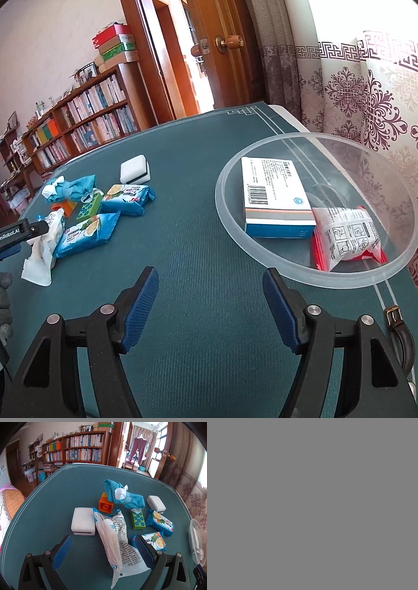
Going straight from the white sponge located at (x=83, y=521) to the spot at pixel (x=41, y=511) covers 14.7 cm.
The segment joining the spot at pixel (x=85, y=446) and the blue cloth located at (x=136, y=501) has a length of 127.3 cm.
The orange block located at (x=105, y=504) sits 18.1 cm from the camera.
Measured from the camera, the farther of the green dotted box located at (x=137, y=520) and the spot at pixel (x=85, y=446) is the spot at pixel (x=85, y=446).
